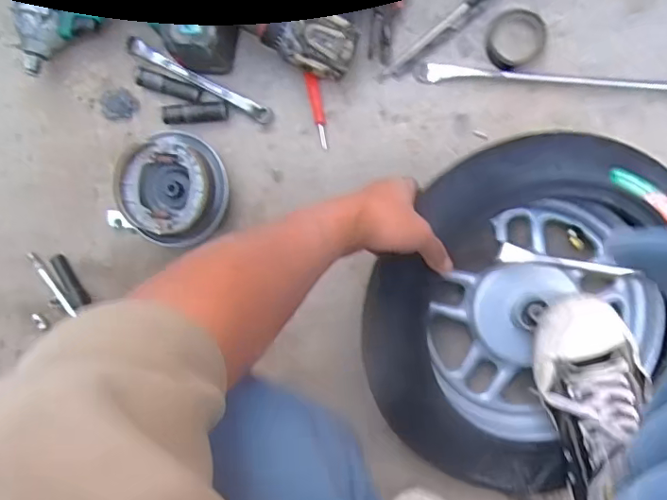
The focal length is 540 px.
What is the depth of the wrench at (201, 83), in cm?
60.8
